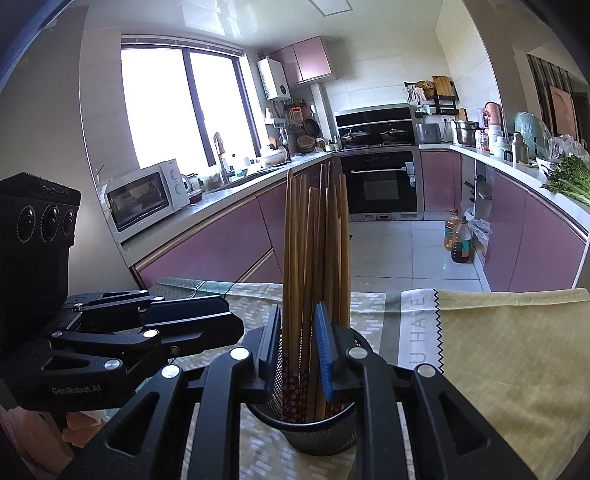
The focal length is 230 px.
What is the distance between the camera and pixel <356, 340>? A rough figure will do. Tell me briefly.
The camera is 10 cm from pixel <356, 340>.
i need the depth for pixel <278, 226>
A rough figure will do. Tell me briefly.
Around 134 cm.
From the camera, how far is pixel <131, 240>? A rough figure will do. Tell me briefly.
72 cm, roughly.
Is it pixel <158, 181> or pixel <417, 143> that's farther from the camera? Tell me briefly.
I'd go with pixel <417, 143>.
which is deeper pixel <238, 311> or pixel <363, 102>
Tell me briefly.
I think pixel <363, 102>.
